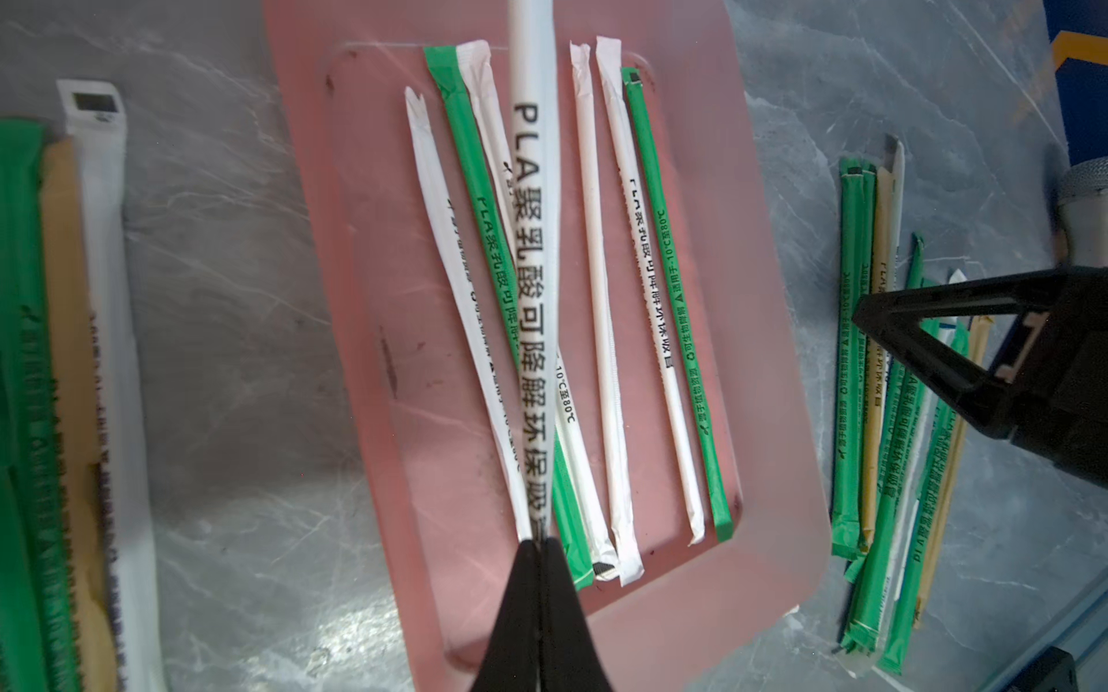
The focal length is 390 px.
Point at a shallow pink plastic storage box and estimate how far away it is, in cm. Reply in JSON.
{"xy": [713, 592], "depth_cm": 18.6}
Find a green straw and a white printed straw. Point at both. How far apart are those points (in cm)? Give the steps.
Green straw: pixel (648, 152), depth ≈ 19.9 cm
White printed straw: pixel (609, 56), depth ≈ 19.2 cm
Offset in the image plane ≈ 4.6 cm
Depth offset = 19.9 − 19.2 = 0.7 cm
Total distance = √(offset in the image plane² + depth offset²) = √(4.6² + 0.7²) = 4.7 cm
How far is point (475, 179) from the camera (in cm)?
16.5
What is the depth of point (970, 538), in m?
0.293
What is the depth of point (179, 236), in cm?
13.6
